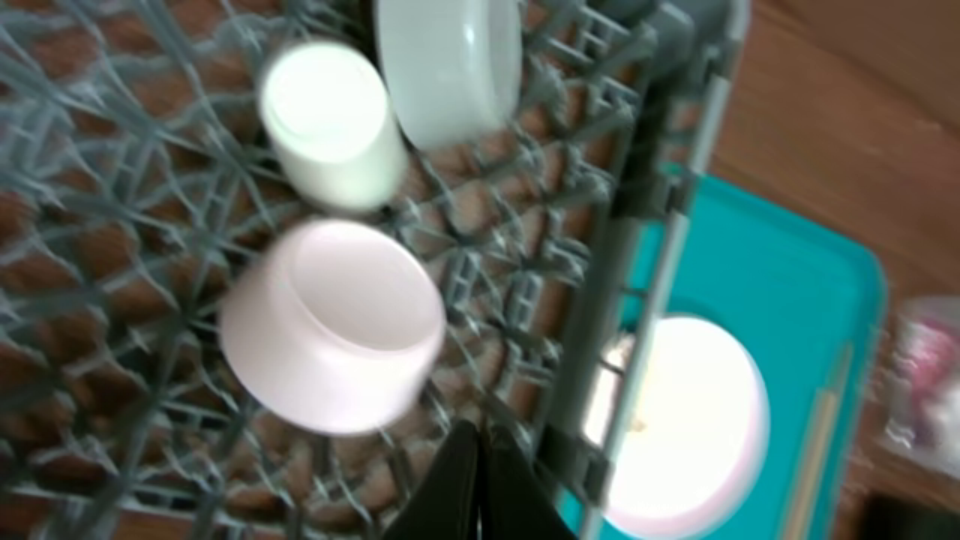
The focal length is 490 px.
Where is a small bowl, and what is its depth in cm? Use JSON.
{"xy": [332, 309], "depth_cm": 23.6}
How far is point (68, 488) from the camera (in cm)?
28.6
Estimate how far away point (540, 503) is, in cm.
6.2
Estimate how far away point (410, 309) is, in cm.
26.5
